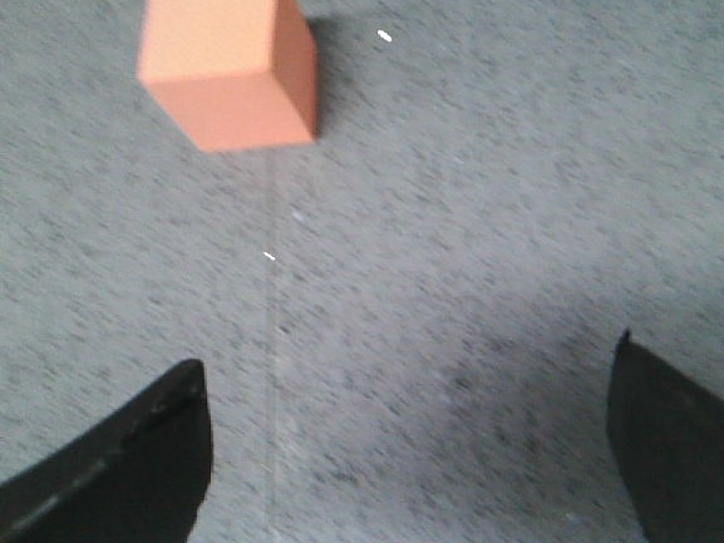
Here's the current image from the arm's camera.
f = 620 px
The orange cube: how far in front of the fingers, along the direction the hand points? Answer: about 18.0 cm
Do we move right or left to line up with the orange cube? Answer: left
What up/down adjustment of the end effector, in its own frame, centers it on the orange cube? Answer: up: 4.7 cm
